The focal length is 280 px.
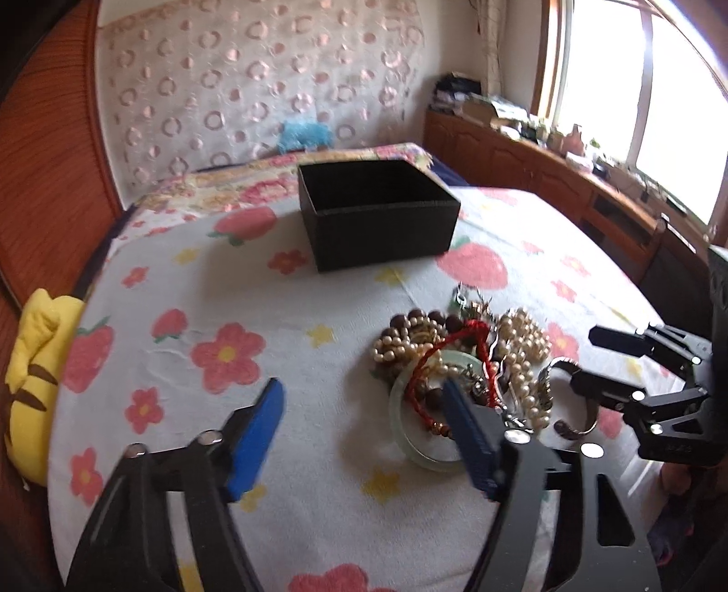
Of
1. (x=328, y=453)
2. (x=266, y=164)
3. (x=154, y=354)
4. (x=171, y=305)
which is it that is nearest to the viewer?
(x=328, y=453)

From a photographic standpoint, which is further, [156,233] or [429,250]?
[156,233]

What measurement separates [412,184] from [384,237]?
0.111 metres

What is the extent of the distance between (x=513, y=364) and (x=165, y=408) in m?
0.227

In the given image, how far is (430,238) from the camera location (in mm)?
238

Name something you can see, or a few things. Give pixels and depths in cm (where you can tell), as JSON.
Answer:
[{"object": "dark wooden beads", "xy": [434, 316], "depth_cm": 19.2}, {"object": "pale green bangle", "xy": [409, 437]}, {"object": "red cord bracelet", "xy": [436, 355]}]

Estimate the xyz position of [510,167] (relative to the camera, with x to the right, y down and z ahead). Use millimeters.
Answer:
(841, -814, 1290)

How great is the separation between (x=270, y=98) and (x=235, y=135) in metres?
0.355

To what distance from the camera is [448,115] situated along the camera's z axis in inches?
63.36

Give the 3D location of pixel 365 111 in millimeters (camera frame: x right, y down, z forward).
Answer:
(15, -1456, 1688)

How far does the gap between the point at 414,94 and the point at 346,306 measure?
7.366 feet

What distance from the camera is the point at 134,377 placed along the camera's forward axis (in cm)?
15.0

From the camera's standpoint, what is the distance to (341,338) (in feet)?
0.615

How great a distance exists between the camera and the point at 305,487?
0.121 metres

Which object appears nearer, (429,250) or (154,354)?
(154,354)

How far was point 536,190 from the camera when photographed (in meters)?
1.179

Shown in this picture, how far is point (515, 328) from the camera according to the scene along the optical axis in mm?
178

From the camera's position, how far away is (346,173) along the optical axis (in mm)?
289
